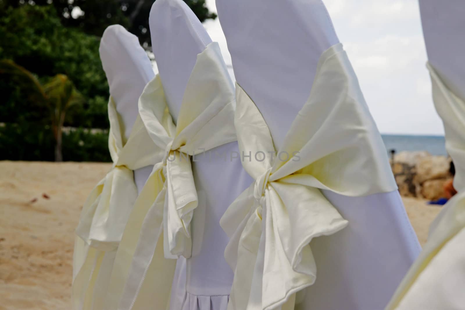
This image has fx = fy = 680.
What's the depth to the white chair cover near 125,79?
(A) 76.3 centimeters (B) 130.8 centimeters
B
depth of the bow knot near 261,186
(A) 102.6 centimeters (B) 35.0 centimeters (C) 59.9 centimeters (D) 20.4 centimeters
A
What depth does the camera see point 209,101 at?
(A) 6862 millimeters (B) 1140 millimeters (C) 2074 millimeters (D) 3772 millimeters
B
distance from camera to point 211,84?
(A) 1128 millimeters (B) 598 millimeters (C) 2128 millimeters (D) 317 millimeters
A
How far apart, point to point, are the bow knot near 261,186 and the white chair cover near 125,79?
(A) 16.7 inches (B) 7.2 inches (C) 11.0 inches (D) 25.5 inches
A
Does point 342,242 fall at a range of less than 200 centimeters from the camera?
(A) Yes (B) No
A
